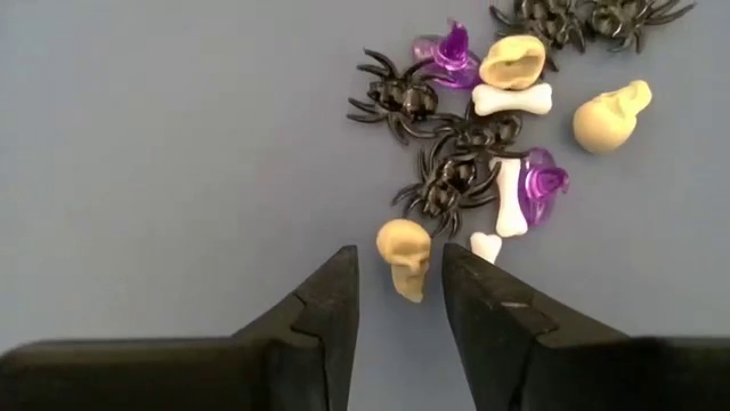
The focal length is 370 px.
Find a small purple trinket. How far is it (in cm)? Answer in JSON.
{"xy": [454, 64], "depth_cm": 11.6}
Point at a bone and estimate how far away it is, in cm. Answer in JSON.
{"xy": [530, 101], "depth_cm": 11.4}
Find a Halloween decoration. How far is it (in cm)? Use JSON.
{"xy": [605, 119], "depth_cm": 10.6}
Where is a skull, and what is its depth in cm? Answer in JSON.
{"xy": [404, 239], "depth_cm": 10.7}
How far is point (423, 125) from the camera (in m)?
0.119
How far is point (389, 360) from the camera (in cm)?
11.5
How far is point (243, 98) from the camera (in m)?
0.124
